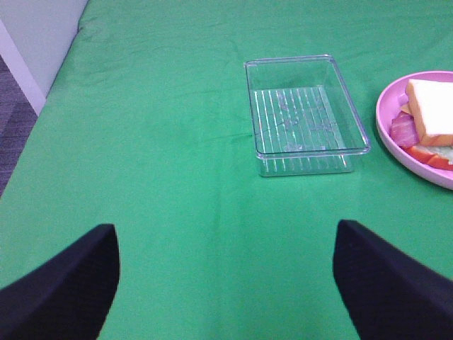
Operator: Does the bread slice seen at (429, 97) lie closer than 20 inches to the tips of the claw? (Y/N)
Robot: Y.
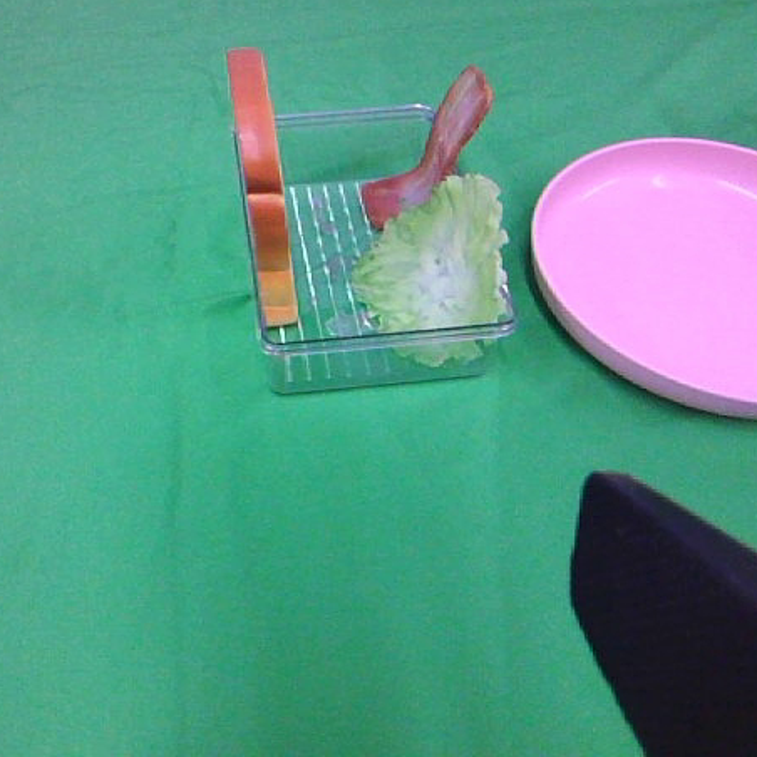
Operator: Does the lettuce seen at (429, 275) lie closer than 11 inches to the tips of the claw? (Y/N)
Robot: N.
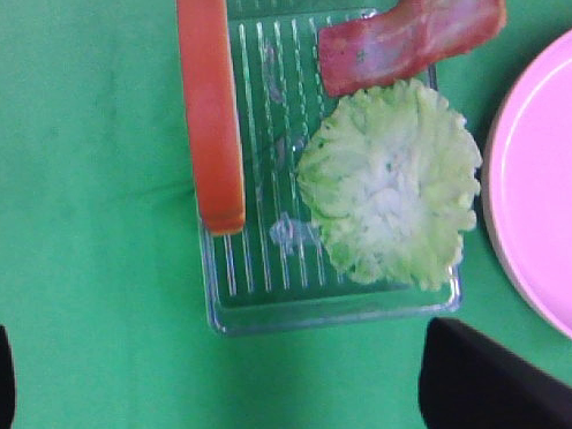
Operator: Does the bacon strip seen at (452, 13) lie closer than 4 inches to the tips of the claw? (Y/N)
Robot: N.
